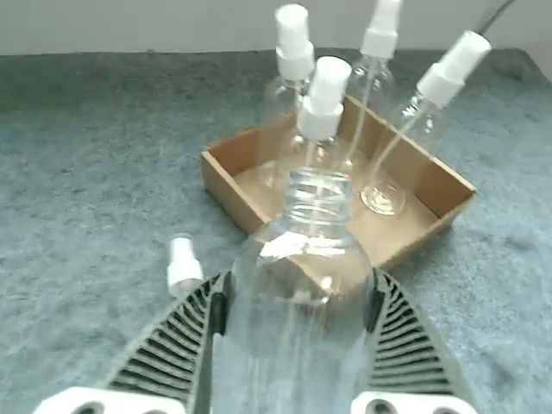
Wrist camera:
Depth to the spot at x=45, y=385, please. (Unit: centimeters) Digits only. 22.1
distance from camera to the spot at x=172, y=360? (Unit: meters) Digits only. 0.086
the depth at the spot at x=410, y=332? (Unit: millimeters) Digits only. 98
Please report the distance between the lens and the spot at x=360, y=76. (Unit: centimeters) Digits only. 29.3
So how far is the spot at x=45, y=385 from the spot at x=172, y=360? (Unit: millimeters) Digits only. 188
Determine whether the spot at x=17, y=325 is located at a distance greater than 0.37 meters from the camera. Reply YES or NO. NO.
